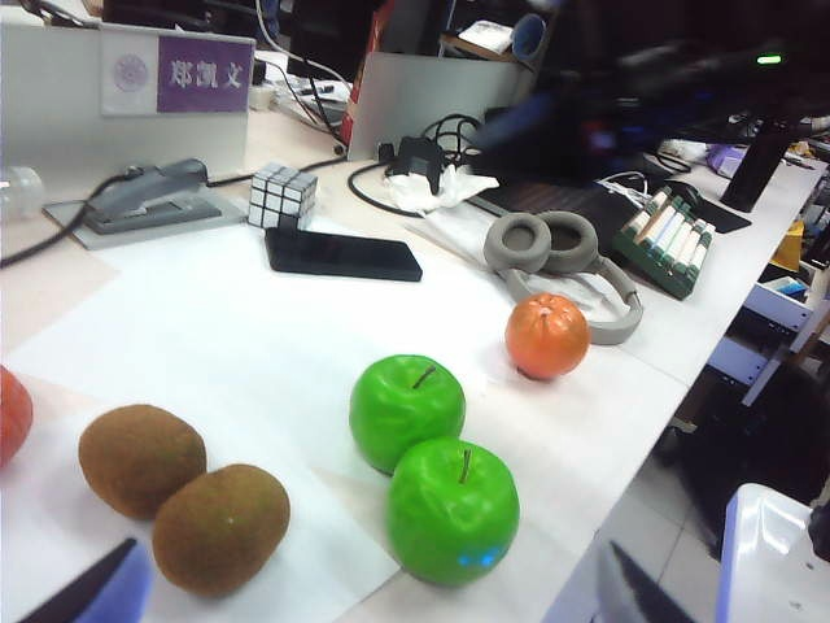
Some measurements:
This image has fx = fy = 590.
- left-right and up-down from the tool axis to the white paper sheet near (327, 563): 49mm to the left / 212mm down
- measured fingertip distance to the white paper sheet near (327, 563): 271mm
